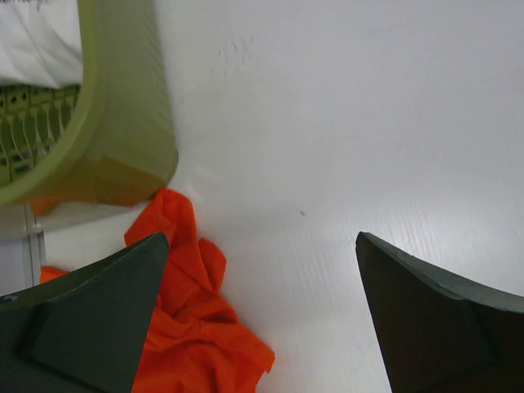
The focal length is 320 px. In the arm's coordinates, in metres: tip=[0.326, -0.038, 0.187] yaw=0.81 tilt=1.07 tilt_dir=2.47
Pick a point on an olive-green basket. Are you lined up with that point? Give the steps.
Olive-green basket: at (93, 142)
Where the gripper would land if lowered vertically: (289, 249)
Error right in the picture ≈ -0.112 m
Error up in the picture ≈ 0.062 m
Picture right, in the arm's axes = (cos(yaw), sin(yaw)) = (cos(0.81), sin(0.81)) = (0.689, 0.724)
Picture up, in the arm's axes = (-sin(yaw), cos(yaw)) = (-0.724, 0.689)
Move = error right × picture right + error up × picture up = -0.112 × (0.689, 0.724) + 0.062 × (-0.724, 0.689) = (-0.122, -0.038) m
Goal = tip + move = (0.326, -0.038) + (-0.122, -0.038) = (0.204, -0.076) m
Distance to move = √((-0.122)² + (-0.038)²) = 0.128 m
Lined up (within 0.02 m)? 0.128 ≥ 0.02, so no
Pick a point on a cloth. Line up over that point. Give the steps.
Cloth: at (199, 350)
Where the gripper would land if lowered vertically: (289, 249)
Error right in the picture ≈ -0.070 m
Error up in the picture ≈ -0.083 m
Picture right, in the arm's axes = (cos(yaw), sin(yaw)) = (cos(0.81), sin(0.81)) = (0.689, 0.724)
Picture up, in the arm's axes = (-sin(yaw), cos(yaw)) = (-0.724, 0.689)
Move = error right × picture right + error up × picture up = -0.070 × (0.689, 0.724) + (-0.083) × (-0.724, 0.689) = (0.012, -0.108) m
Goal = tip + move = (0.326, -0.038) + (0.012, -0.108) = (0.338, -0.146) m
Distance to move = √(0.012² + (-0.108)²) = 0.109 m
Lined up before the move (within 0.02 m)? 0.109 ≥ 0.02, so no
